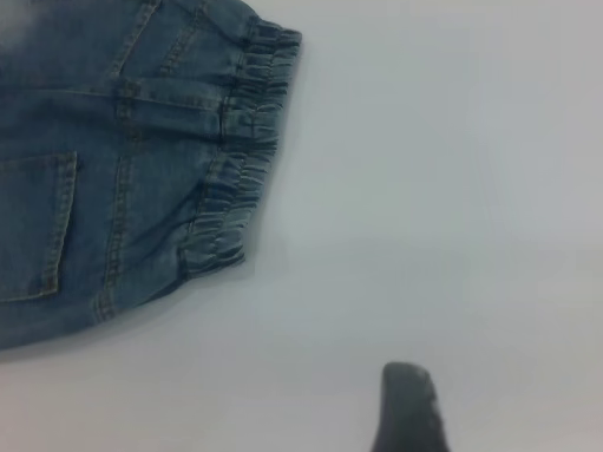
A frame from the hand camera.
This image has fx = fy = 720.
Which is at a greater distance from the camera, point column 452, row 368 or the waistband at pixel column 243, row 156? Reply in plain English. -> As for point column 452, row 368 and the waistband at pixel column 243, row 156, the farther away is the waistband at pixel column 243, row 156.
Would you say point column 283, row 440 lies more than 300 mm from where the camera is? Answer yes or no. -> Yes
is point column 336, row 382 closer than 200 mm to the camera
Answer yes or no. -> No
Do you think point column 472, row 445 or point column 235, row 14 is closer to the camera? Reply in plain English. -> Comparing point column 472, row 445 and point column 235, row 14, the smaller distance from the camera belongs to point column 472, row 445.
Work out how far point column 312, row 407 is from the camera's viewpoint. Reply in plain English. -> The image puts point column 312, row 407 at a depth of 422 mm.
